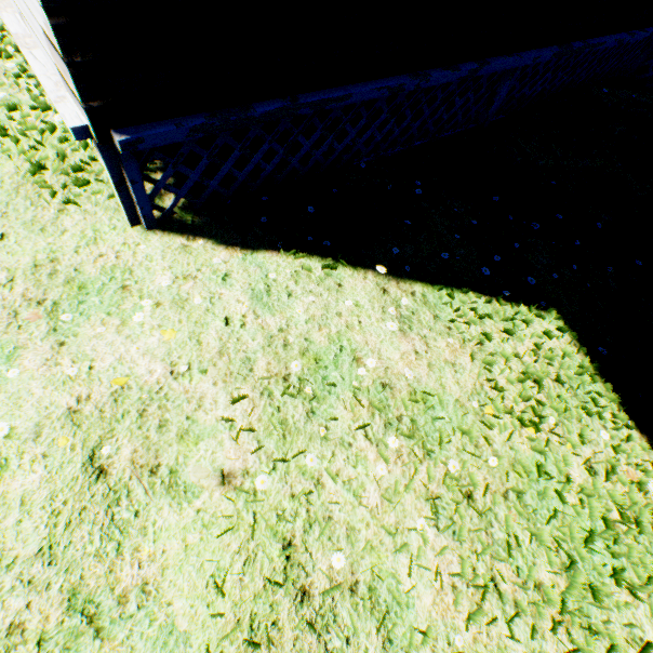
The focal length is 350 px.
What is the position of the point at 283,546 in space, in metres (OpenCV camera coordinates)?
(-0.25, 1.31, 2.05)

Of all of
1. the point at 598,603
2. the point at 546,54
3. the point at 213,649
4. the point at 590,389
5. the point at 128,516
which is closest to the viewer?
the point at 213,649

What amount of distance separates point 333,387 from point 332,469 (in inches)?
22.4

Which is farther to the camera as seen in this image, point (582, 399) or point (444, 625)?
point (582, 399)

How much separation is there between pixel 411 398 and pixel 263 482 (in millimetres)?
1206

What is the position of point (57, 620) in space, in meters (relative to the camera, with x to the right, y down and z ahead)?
(-1.34, 1.46, 1.73)

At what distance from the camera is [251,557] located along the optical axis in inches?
78.6

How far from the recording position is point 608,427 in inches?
115

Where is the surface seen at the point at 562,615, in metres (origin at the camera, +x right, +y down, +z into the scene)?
(1.49, 1.83, 2.16)

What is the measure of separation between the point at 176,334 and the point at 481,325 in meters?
2.65

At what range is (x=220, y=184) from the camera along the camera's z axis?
354 centimetres

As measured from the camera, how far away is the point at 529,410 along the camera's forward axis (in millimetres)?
2810

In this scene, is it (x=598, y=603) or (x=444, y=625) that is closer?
(x=444, y=625)

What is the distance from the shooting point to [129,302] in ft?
8.83

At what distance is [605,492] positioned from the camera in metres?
2.60

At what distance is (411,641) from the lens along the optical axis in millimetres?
1927

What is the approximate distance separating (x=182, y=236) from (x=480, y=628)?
142 inches

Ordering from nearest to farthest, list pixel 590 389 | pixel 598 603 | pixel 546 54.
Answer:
pixel 598 603, pixel 590 389, pixel 546 54

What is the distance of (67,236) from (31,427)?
166 centimetres

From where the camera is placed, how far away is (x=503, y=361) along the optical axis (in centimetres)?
304

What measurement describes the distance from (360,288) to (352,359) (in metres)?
0.74

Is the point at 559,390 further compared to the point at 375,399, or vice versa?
the point at 559,390

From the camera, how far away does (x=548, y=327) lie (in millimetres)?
3531
